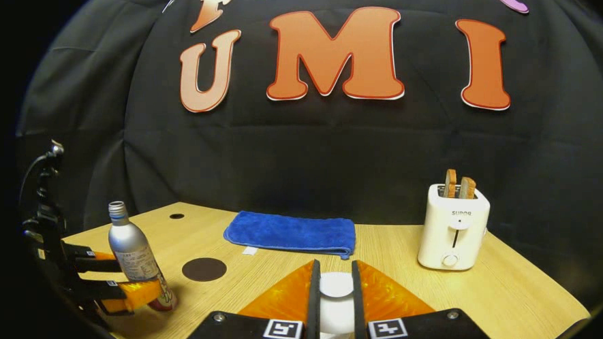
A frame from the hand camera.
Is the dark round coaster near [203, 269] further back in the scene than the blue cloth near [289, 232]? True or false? false
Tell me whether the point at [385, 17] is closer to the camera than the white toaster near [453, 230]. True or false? false
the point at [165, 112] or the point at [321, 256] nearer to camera the point at [321, 256]
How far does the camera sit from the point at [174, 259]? approx. 38.8cm
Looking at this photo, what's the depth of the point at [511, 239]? approx. 41.2cm
